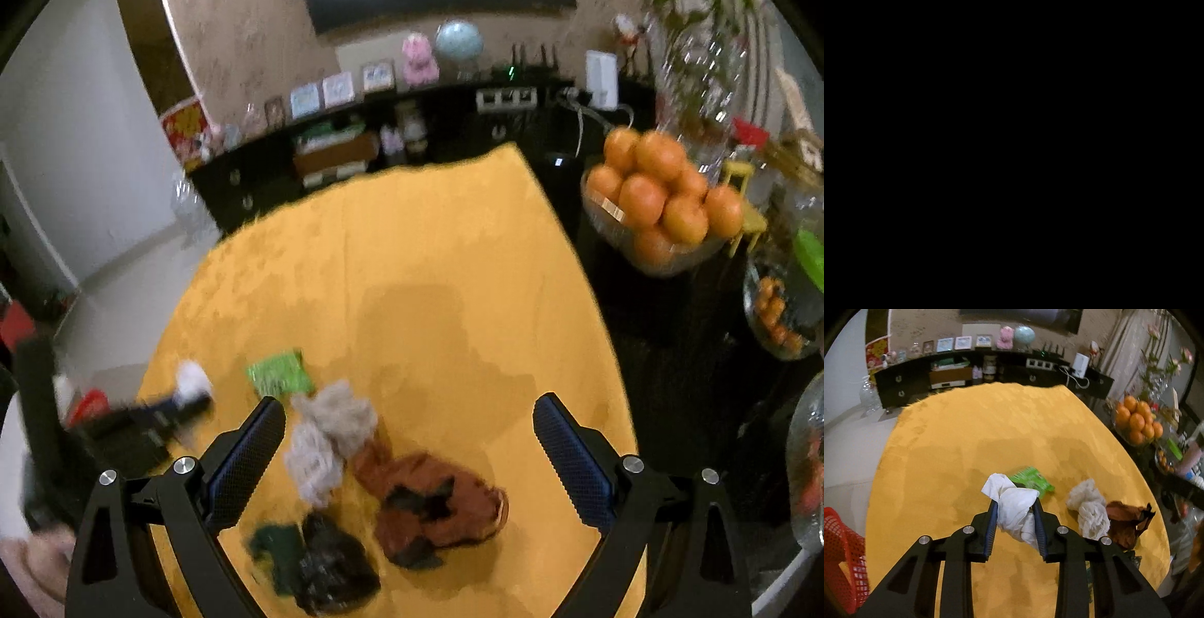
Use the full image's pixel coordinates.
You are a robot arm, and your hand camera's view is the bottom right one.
- Report the depth difference of the black sideboard @ (1014, 376) with respect to point (1114, 420).
- 65.6 cm
- dist the green wrapper @ (1032, 479) to the brown wrapper @ (1127, 523)?
- 15.5 cm
- Say which is nearer to the lens: the brown wrapper @ (1127, 523) or the crumpled white tissue @ (1016, 511).
- The crumpled white tissue
- I want the one farther from the camera, the green wrapper @ (1032, 479) or the yellow tablecloth @ (978, 432).
- The yellow tablecloth
- Which object lies further away from the lens, point (1067, 351) or point (942, 445)?
- Point (1067, 351)
- So how far away from us is point (1085, 508) in this picture?
- 15.7 cm
- Measured from the camera, is point (992, 539) farther than point (1043, 346)? (yes/no)
- No
- Camera distance of point (898, 527)?
- 13.5 cm
